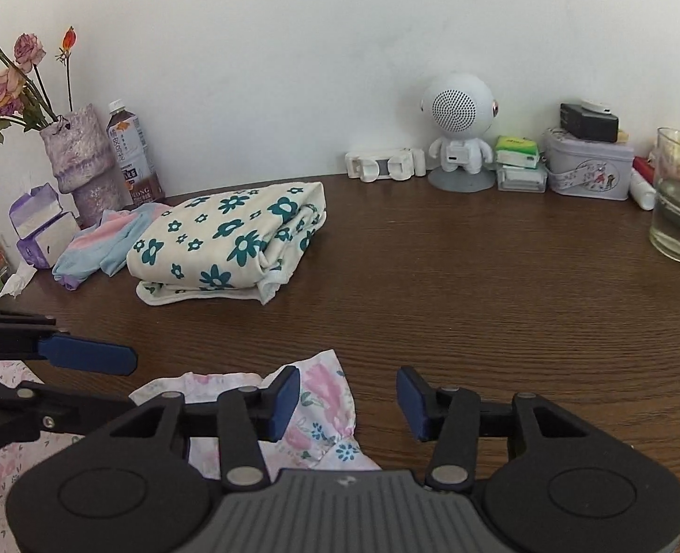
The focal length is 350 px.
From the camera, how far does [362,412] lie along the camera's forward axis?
7.07 inches

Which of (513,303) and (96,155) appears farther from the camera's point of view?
(96,155)

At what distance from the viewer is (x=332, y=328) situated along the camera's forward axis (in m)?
0.236

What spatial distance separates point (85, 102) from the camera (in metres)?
0.514

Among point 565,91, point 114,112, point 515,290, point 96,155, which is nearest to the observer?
point 515,290

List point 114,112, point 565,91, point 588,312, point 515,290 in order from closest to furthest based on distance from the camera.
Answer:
1. point 588,312
2. point 515,290
3. point 565,91
4. point 114,112

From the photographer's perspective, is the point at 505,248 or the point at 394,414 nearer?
the point at 394,414

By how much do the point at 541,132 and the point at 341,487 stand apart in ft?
1.490

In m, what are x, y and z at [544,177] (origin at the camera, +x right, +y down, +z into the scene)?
(0.224, -0.111, 0.327)

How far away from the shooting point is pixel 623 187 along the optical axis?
291 millimetres

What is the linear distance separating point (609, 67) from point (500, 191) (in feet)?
0.760

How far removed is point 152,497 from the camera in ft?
0.138

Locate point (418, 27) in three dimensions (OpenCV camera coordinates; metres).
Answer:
(0.091, -0.297, 0.332)

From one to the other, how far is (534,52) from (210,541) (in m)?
0.470

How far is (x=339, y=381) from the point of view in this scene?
7.01 inches

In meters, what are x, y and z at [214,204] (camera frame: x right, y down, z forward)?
(-0.122, -0.070, 0.320)

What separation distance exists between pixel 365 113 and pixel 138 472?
1.493 ft

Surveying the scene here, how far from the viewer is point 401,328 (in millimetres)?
224

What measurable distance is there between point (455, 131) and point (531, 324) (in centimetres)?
23.4

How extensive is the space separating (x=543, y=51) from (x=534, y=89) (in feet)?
0.172

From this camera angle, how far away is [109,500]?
0.127ft

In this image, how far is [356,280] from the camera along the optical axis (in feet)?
0.898

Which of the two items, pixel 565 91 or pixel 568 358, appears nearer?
pixel 568 358
